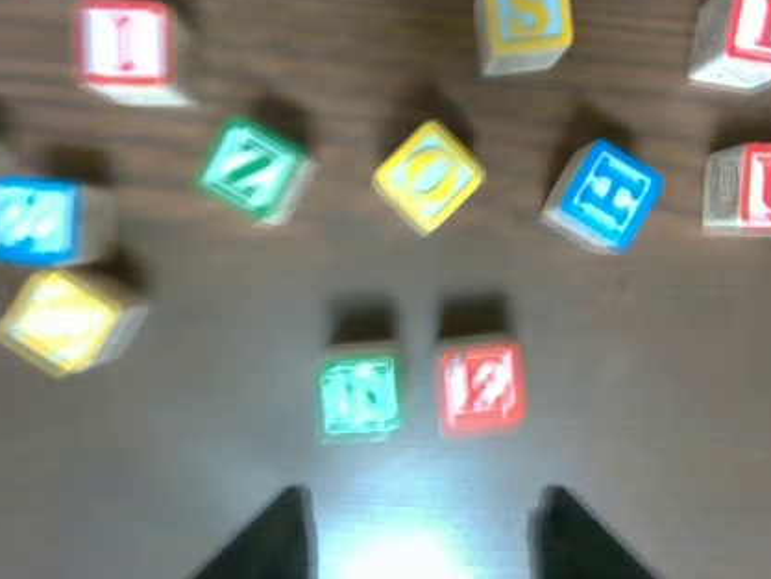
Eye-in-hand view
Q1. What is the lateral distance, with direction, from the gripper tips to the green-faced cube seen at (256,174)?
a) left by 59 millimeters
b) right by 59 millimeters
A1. a) left by 59 millimeters

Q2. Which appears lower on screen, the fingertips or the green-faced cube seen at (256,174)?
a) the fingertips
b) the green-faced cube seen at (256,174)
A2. a) the fingertips

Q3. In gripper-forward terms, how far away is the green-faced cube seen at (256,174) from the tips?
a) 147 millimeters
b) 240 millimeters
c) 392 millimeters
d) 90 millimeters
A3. a) 147 millimeters

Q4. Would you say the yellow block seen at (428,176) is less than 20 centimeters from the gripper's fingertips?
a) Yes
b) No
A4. a) Yes

